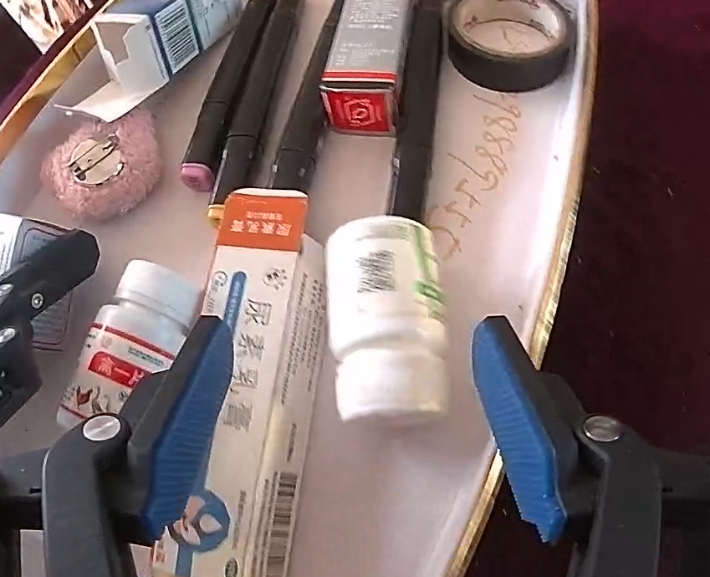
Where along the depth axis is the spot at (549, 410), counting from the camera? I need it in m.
0.087 m
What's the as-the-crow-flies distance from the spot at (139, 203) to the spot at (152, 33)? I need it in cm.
7.4 cm
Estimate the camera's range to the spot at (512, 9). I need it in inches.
7.9 in
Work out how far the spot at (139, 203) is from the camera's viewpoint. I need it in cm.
20.3 cm
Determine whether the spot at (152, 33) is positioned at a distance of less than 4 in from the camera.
No
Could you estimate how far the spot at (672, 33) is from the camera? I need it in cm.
20.3 cm
